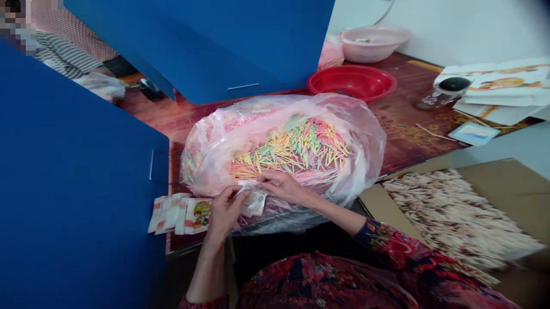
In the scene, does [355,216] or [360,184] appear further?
[360,184]

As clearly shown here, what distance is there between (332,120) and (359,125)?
0.275 feet

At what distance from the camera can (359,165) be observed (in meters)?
0.397

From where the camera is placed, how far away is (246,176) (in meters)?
0.414

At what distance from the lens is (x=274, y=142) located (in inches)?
18.23

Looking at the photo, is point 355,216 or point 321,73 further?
point 321,73

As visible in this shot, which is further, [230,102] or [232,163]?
[230,102]

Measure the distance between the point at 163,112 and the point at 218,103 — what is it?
0.301m

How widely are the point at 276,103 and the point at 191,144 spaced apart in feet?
1.108

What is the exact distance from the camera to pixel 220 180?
35.7cm

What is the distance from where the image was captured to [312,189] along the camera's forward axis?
38.6 centimetres

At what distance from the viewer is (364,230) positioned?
0.797ft

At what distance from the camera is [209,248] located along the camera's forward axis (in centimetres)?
24.2

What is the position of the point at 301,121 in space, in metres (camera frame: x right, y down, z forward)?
(0.105, -0.150, 0.460)

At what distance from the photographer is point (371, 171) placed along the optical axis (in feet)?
1.268

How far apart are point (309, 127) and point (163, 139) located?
21.55 inches

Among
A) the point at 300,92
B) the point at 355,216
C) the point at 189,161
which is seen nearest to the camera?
the point at 355,216

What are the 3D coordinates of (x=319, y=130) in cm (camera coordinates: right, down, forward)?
(17.0, -10.9, 46.5)

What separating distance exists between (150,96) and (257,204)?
919mm

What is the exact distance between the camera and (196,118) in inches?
24.67

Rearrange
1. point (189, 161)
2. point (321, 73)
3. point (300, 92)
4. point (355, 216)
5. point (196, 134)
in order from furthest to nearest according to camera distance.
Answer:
point (300, 92) > point (321, 73) > point (196, 134) > point (189, 161) > point (355, 216)

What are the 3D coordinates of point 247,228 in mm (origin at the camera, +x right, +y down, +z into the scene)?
(-60, 252, 342)

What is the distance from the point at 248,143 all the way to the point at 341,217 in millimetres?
331
